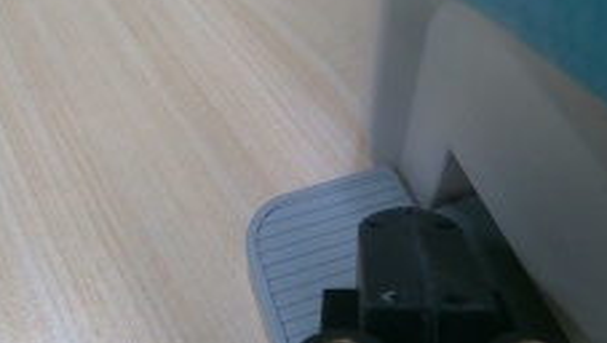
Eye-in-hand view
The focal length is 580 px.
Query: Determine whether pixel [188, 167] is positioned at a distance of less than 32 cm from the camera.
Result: Yep
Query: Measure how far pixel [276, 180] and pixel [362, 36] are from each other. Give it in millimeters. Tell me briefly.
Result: The distance separating pixel [276, 180] and pixel [362, 36] is roughly 60 mm.
